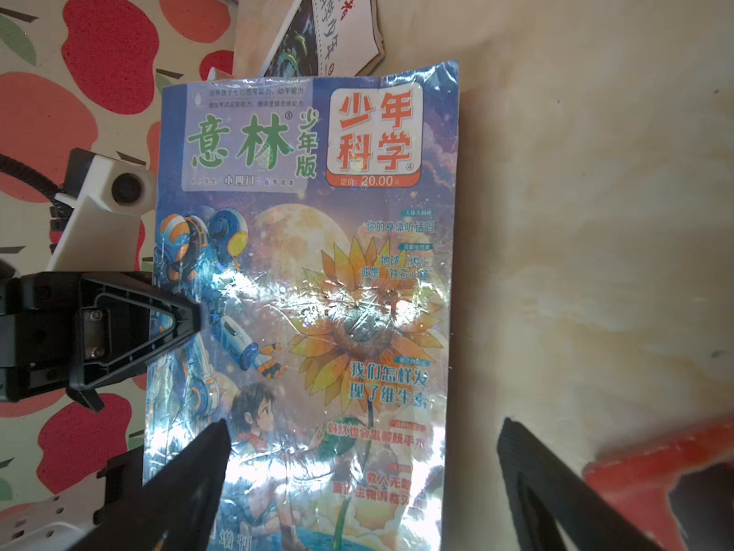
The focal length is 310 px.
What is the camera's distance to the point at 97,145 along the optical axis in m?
0.534

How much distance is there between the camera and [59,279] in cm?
16.2

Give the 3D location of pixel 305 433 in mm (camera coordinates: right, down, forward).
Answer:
(-32, 76, 160)

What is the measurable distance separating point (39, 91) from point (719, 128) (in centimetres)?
78.7

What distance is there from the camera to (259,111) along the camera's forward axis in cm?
17.4

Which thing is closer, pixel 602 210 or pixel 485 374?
pixel 602 210

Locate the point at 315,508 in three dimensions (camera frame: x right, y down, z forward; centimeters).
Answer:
(-2.6, 11.0, 15.8)

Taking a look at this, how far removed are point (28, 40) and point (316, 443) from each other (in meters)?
0.731

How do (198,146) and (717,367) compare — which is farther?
(198,146)

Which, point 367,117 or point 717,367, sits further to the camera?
point 367,117

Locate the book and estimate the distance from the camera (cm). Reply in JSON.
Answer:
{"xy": [309, 295], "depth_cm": 16.2}

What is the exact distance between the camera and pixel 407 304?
0.152 meters

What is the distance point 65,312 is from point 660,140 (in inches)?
11.35

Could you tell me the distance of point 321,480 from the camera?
157 mm

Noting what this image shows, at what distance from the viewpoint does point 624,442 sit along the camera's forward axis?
122mm

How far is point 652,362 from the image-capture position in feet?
0.382

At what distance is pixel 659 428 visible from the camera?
114mm

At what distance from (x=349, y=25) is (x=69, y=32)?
0.557 m
